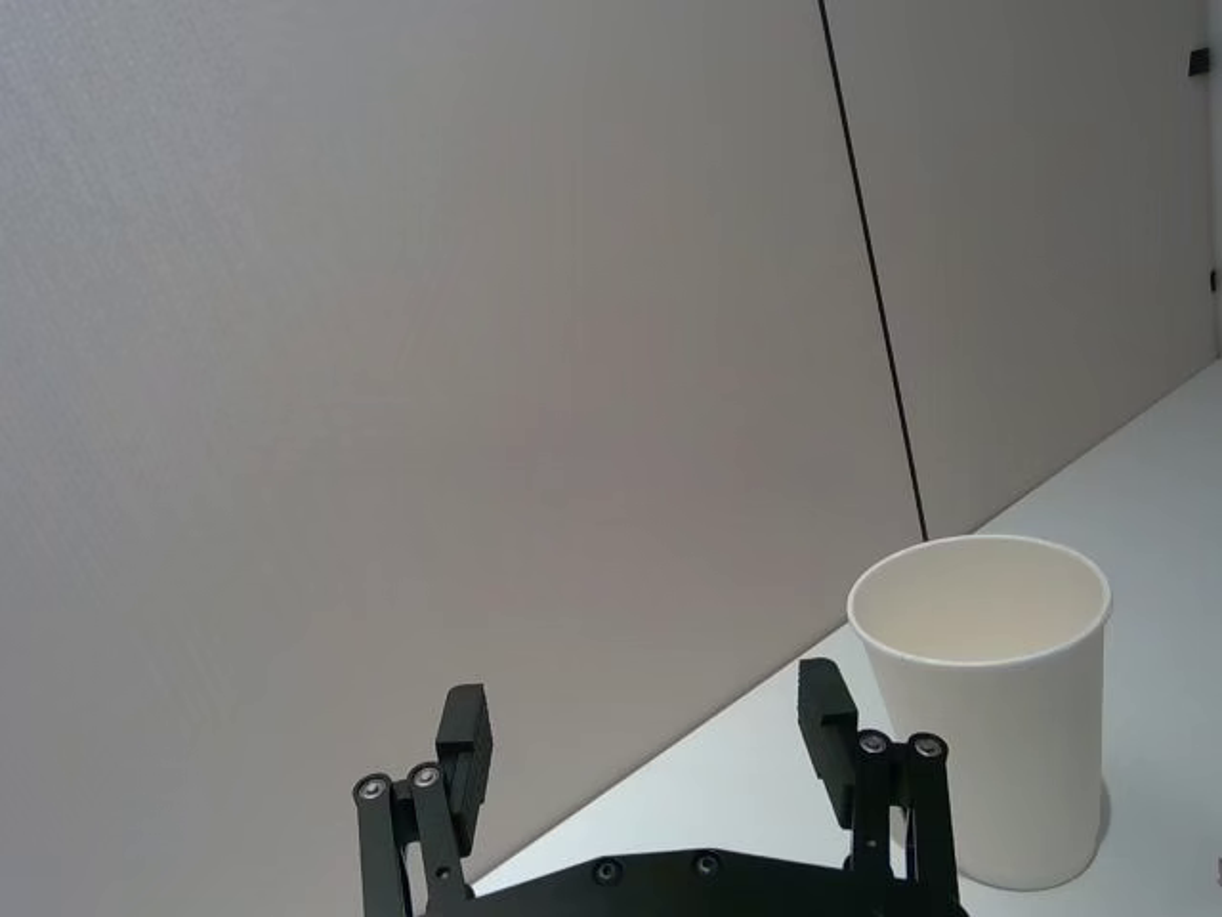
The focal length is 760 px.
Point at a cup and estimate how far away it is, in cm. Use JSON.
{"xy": [984, 707], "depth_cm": 24.5}
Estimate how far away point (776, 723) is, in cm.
41.4
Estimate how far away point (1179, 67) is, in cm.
60.3
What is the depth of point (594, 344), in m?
0.377
